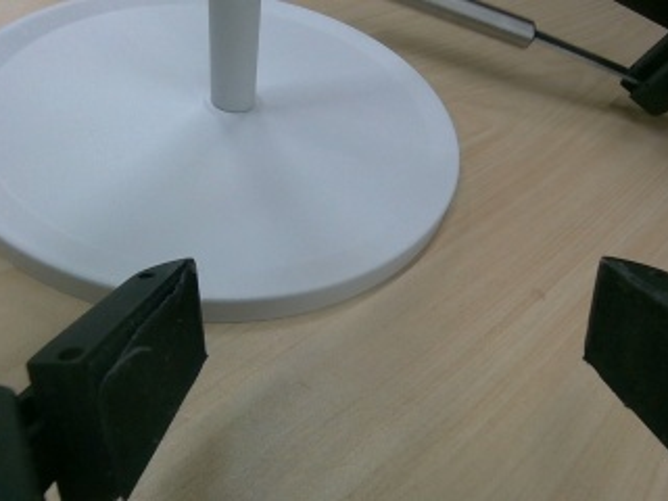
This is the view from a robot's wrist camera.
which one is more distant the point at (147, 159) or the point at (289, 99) The point at (289, 99).
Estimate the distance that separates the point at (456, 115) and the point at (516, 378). 153 millimetres.
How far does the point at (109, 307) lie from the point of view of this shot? 73 millimetres.
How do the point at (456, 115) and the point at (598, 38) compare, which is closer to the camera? The point at (456, 115).
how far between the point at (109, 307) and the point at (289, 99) 160 millimetres.
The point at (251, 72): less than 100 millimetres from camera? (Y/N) N.
